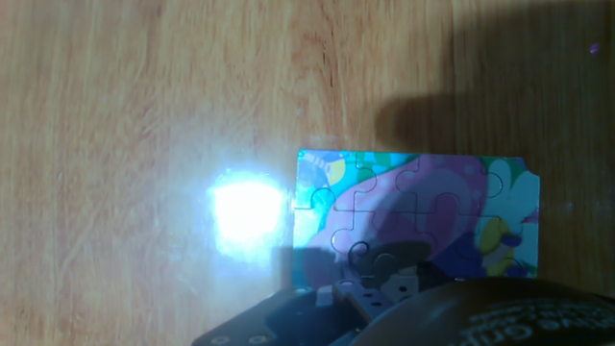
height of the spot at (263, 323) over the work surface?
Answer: Approximately 10.8 centimetres
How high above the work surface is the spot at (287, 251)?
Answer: Approximately 0.0 centimetres
